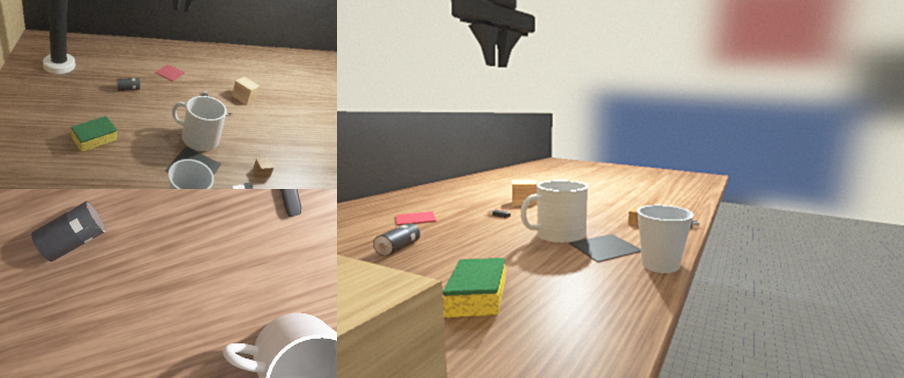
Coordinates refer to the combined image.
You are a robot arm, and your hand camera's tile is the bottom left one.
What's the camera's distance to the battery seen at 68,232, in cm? 40.4 centimeters.
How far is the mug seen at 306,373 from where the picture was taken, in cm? 43.0 centimeters.
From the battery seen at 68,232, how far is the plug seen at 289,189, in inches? 8.3 inches.
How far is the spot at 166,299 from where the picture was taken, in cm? 43.7 centimeters.
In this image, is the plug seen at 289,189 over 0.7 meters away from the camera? No.
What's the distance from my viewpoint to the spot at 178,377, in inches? 17.6 inches.
